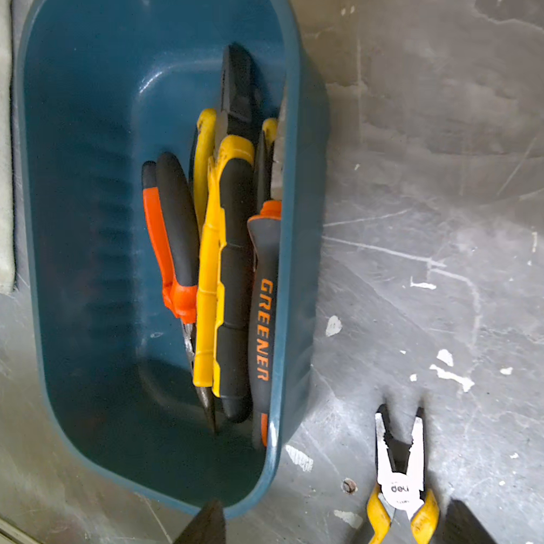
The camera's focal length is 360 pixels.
Q1. If the robot picked up the dark teal storage box at column 119, row 60, would it need to carry it left or right to reach the yellow-handled pliers at column 400, row 492?
A1. Right.

Q2. When the dark teal storage box at column 119, row 60 is moved to the yellow-handled pliers at column 400, row 492, is the motion up or down in the image?
A2. Down.

